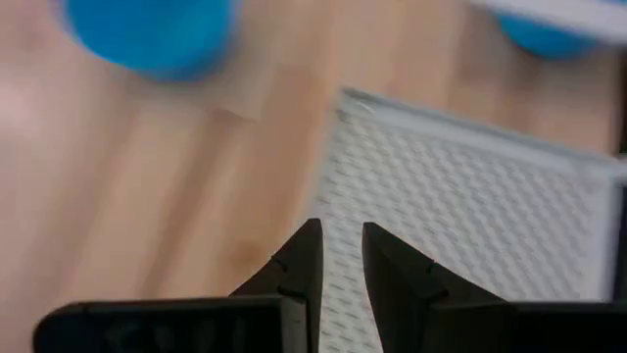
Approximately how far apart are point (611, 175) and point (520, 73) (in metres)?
0.106

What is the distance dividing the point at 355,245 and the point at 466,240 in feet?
0.276

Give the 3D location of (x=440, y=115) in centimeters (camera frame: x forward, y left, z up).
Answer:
(25.2, -9.9, 5.2)

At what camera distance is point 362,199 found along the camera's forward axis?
9.36 inches

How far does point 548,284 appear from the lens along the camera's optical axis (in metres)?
0.233

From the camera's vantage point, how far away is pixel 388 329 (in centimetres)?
8.0

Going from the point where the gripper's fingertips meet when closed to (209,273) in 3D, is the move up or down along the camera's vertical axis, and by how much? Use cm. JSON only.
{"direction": "down", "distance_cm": 4.7}

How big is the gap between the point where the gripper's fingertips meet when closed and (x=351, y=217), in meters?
0.127

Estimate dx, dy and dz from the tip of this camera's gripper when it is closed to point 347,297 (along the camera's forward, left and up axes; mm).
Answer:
(117, -12, -64)

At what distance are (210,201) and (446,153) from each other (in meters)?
0.183

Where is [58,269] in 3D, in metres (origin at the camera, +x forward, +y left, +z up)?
(0.222, 0.182, -0.063)

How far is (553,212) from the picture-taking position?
24.2 centimetres

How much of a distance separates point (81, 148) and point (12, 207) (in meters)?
0.062

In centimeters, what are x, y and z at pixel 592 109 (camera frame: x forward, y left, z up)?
(26.1, -22.9, 5.9)

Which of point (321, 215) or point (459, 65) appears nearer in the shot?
point (321, 215)

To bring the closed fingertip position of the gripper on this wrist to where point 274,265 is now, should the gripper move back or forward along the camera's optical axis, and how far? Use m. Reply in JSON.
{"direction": "back", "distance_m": 0.037}

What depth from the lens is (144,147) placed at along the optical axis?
23.8 centimetres

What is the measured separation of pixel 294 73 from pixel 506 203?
0.194 m

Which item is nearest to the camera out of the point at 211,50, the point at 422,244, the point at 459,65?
the point at 211,50

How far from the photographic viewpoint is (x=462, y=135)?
0.816 feet

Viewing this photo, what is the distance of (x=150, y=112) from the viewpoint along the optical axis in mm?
242

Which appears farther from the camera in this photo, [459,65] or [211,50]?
[459,65]

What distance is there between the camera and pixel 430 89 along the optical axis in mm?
257

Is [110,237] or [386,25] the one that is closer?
[110,237]

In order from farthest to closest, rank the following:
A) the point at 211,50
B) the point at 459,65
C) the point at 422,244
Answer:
the point at 459,65, the point at 422,244, the point at 211,50

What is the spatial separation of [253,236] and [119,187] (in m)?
0.106

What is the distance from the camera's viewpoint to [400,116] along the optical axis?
9.81 inches
